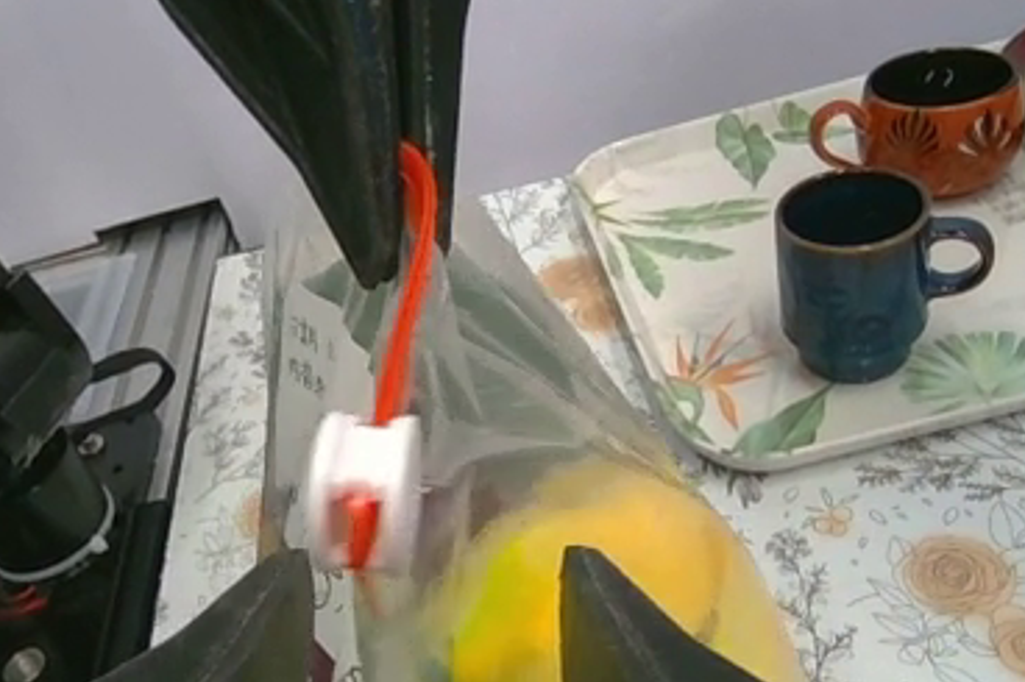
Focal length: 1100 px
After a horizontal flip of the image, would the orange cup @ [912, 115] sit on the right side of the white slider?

no

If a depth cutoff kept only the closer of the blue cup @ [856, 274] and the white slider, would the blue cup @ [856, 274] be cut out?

yes

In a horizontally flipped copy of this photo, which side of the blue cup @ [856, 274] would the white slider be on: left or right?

right

